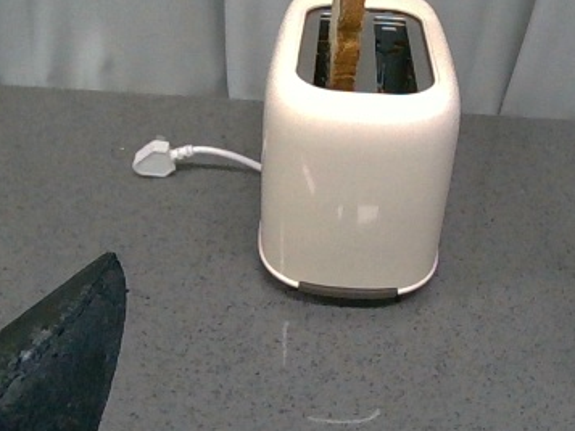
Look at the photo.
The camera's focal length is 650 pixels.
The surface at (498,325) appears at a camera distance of 0.468 metres.
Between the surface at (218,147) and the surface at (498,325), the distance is 0.325 metres.
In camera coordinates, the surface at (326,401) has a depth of 0.420 metres.
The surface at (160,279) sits 0.505 metres from the camera.
